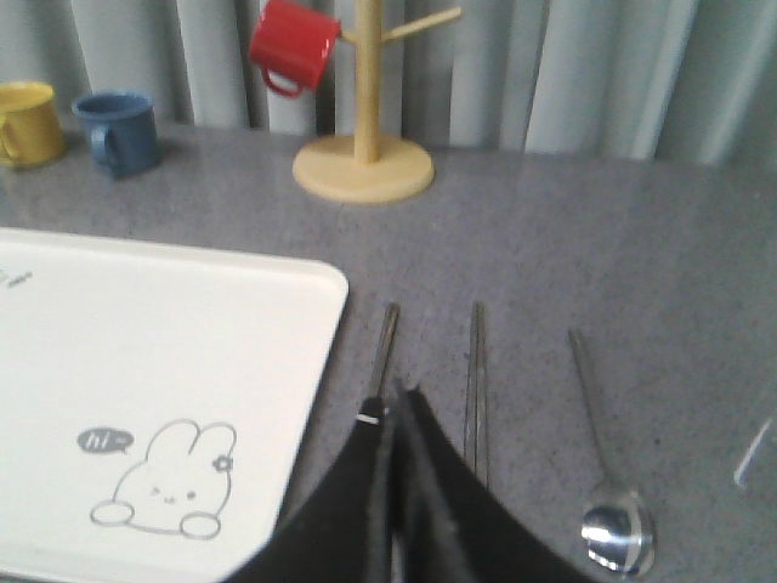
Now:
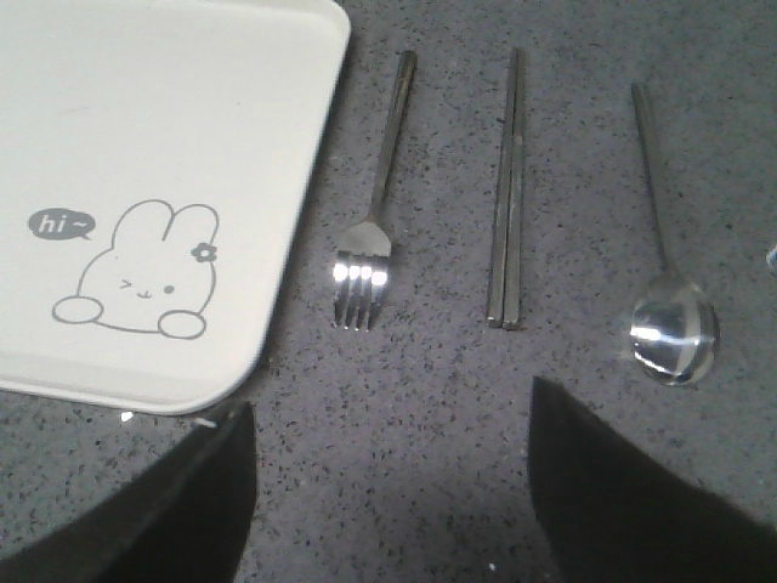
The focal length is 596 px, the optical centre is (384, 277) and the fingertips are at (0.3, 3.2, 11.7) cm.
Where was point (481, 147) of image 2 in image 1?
[452, 376]
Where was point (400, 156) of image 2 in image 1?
[386, 383]
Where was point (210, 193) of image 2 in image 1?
[230, 414]
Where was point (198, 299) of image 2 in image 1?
[215, 503]
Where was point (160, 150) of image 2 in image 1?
[192, 379]
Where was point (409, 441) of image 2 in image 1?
out of view
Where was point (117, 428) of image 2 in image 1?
out of view
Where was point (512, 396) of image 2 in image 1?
out of view
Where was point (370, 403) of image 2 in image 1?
out of view
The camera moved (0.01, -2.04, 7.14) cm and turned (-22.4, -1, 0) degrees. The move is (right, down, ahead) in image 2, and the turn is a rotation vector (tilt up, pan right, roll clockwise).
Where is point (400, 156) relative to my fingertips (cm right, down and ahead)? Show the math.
In image 1: (386, 383)
Lens distortion: small
With the camera's turn undone = (386, 383) rotated by (22.4, 1, 0) degrees = (397, 147)
Disparity in y = 147 − 156 = -9 px, too small to triangulate
Depth by eye ≈ 31.7 cm
Right of the camera = (x − centre x) × depth / focal length = (400 − 384) × 31.7 / 596 = 0.9 cm
Down from the camera = (y − centre y) × depth / focal length = (156 − 277) × 31.7 / 596 = -6.4 cm
Offset = (right, down, depth) − fingertips = (0.9, -6.4, 31.7) − (0.3, 3.2, 11.7) = (0.6, -9.6, 20.0) cm
Would the fingertips close on that exact spot? no
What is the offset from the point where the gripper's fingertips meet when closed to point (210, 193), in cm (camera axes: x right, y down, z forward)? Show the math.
In image 1: (230, 414)
Lens distortion: small
With the camera's turn undone = (230, 414) rotated by (22.4, 1, 0) degrees = (243, 178)
Disparity in x = 243 − 210 = 33 px
Pixels from centre = 243 − 384 = -141 px
Depth = (focal length × move right − pixels from centre × move ahead) / disparity = (596 × 0.01 − (-141) × 7.14) / 33 = (5.96 − (-1006.74)) / 33 = 1012.7 / 33 = 30.7 cm
Right of the camera = (x − centre x) × depth / focal length = (210 − 384) × 30.7 / 596 = -9.0 cm
Down from the camera = (y − centre y) × depth / focal length = (193 − 277) × 30.7 / 596 = -4.3 cm
Offset = (right, down, depth) − fingertips = (-9.0, -4.3, 30.7) − (0.3, 3.2, 11.7) = (-9.3, -7.5, 19.0) cm
Would the fingertips close on that exact spot? no
